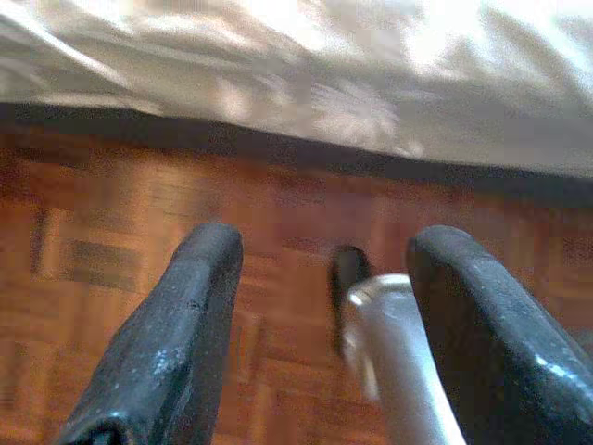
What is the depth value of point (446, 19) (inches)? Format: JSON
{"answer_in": 10.2}
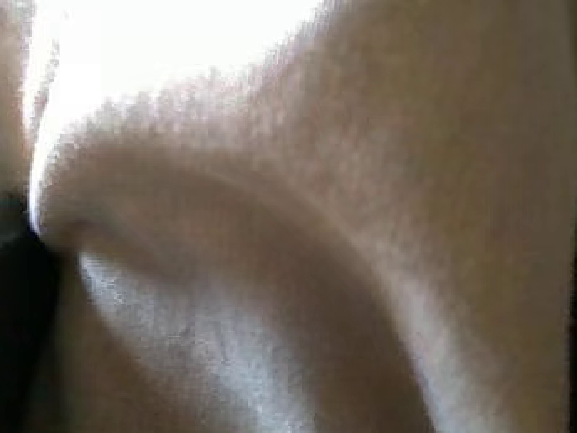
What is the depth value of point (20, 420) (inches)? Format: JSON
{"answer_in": 3.2}
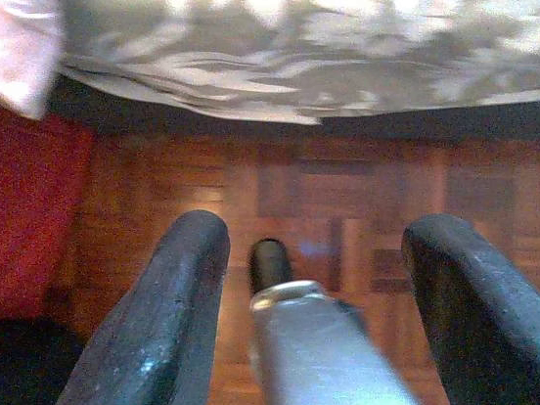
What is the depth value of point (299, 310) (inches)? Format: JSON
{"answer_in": 10.1}
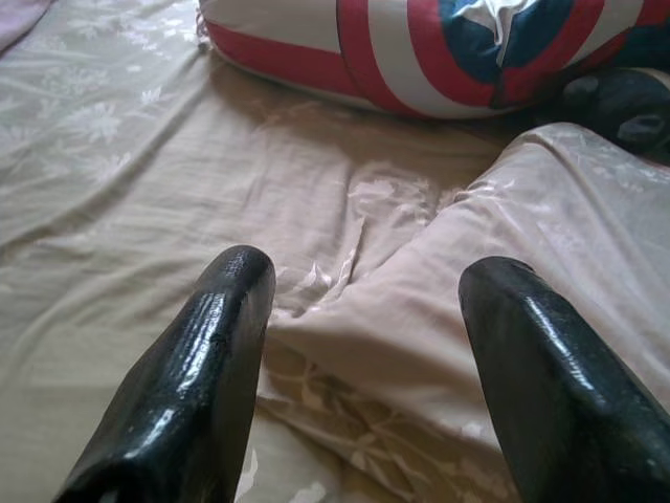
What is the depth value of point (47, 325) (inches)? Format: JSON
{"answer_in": 15.3}
